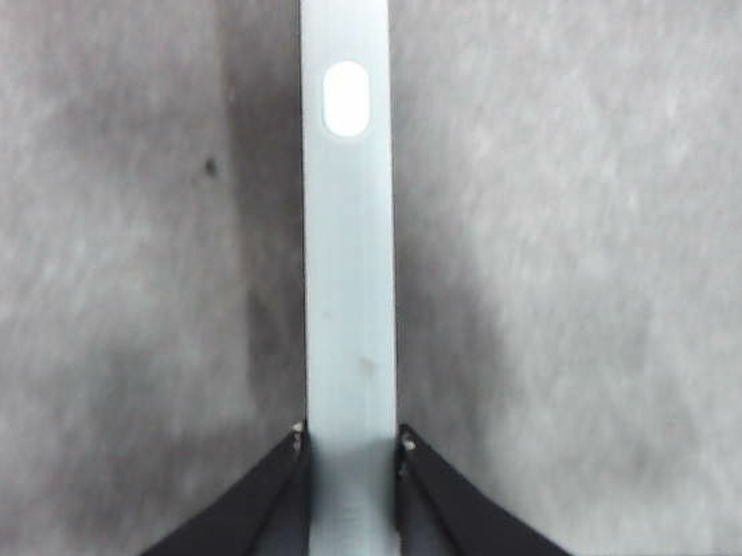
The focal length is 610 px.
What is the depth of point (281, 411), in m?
0.136
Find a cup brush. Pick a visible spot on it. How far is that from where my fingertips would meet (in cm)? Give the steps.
Where the fingertips would meet: at (352, 446), depth ≈ 13.3 cm
Cup brush: at (348, 267), depth ≈ 11.7 cm
Forward = object depth - fingertip depth = 11.7 - 13.3 = -1.6 cm
Right of the fingertips ≈ -0.1 cm
Down from the fingertips ≈ -3.8 cm
Straight-line distance = √(forward² + right² + down²) = √((-1.6)² + (-0.1)² + (-3.8)²) = 4.1 cm
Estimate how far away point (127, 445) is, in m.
0.132
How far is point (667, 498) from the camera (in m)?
0.145
